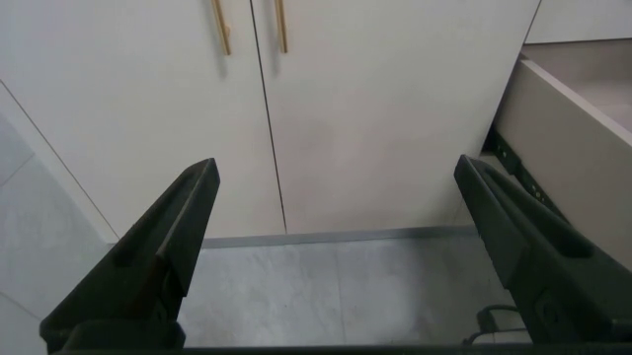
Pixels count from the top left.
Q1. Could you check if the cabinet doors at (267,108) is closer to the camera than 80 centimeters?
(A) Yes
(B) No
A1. A

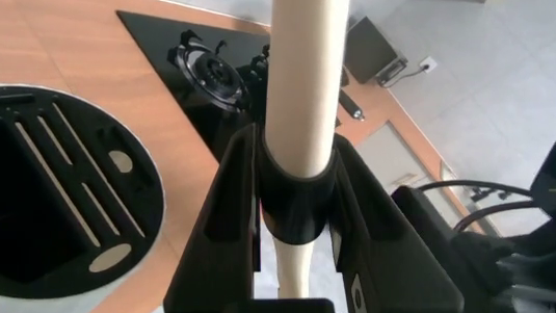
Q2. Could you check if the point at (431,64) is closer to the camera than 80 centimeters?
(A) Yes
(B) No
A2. B

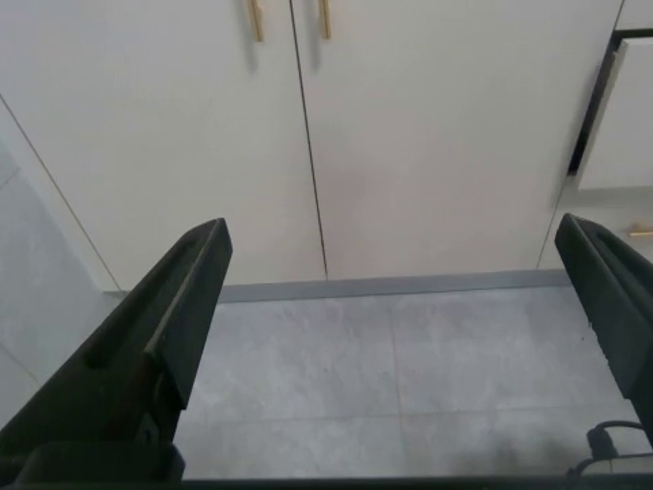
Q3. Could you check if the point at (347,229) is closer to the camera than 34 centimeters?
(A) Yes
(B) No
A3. B

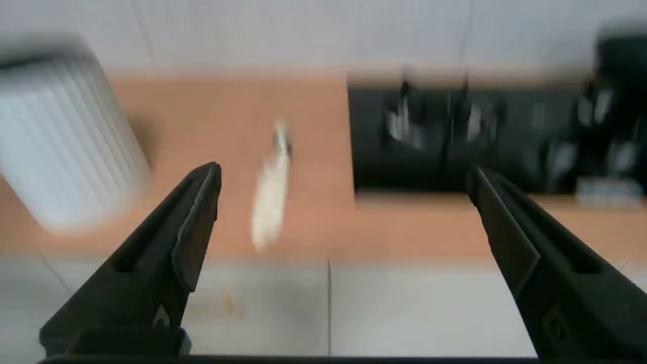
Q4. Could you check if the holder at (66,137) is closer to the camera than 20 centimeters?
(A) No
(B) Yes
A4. A

